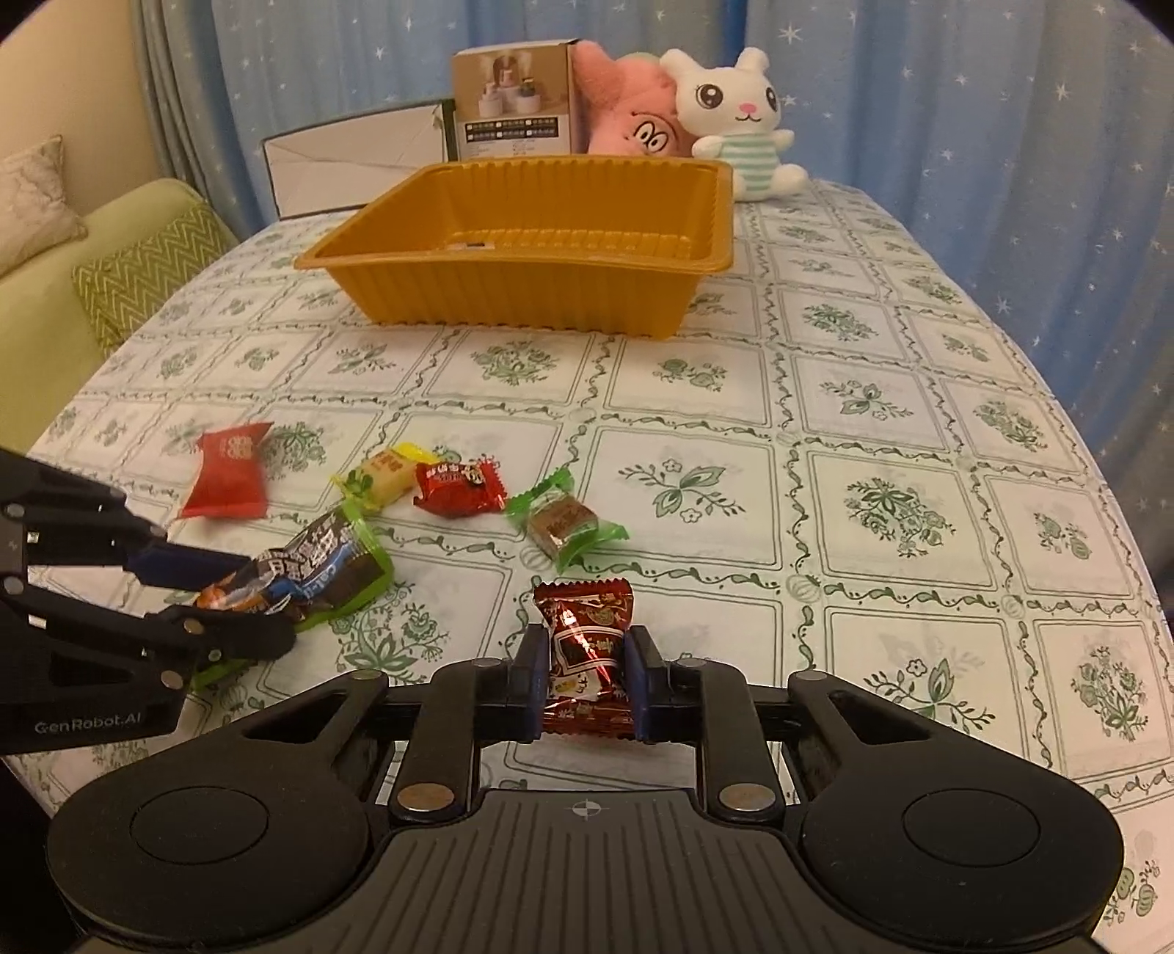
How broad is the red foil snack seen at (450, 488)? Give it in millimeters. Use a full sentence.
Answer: For the red foil snack seen at (450, 488), the width is 21 mm.
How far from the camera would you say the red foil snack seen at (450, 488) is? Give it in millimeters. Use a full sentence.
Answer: From the lens, the red foil snack seen at (450, 488) is about 210 mm away.
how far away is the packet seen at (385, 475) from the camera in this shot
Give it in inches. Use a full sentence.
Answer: Along the camera's viewing axis, the packet seen at (385, 475) is 8.8 in out.
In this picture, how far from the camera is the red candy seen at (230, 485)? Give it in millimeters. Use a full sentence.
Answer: The distance from the camera to the red candy seen at (230, 485) is 223 mm.
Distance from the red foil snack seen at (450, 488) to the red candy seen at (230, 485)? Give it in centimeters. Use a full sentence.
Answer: The direct distance between the red candy seen at (230, 485) and the red foil snack seen at (450, 488) works out to 11.8 cm.
